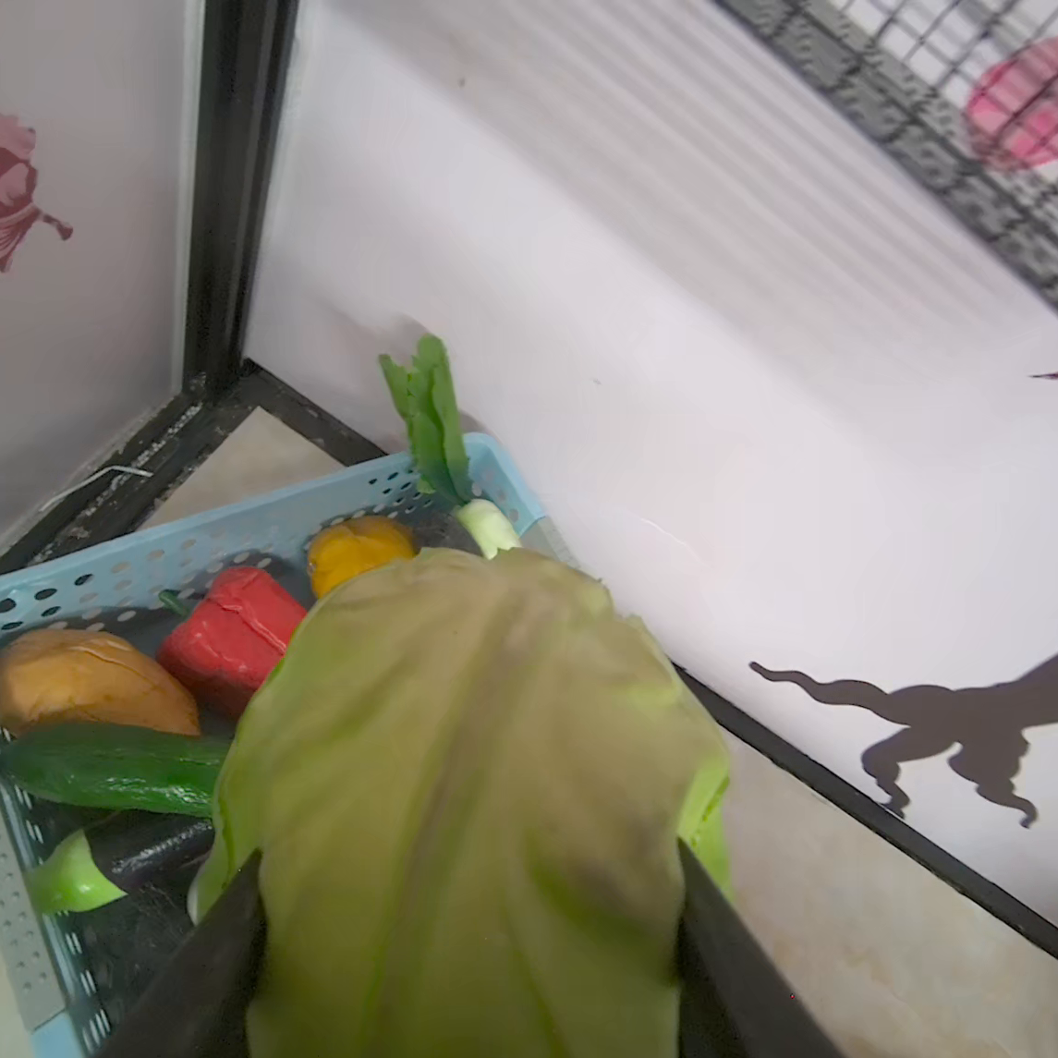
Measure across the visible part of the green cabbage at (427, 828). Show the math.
Real span: about 6.4 cm
Opposite edges: (216, 828), (697, 828)
Span in the image = 697 - 216 = 481 px
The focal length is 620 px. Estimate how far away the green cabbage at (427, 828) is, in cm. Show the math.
Distance = focal length * real span / span in the image = 620 * 6.4 / 481 = 8.2 cm
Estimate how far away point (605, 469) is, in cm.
41.7
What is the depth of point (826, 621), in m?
0.434
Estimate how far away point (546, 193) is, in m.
0.318
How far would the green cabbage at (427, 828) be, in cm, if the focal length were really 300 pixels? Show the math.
Distance = focal length * real span / span in the image = 300 * 6.4 / 481 = 4.0 cm
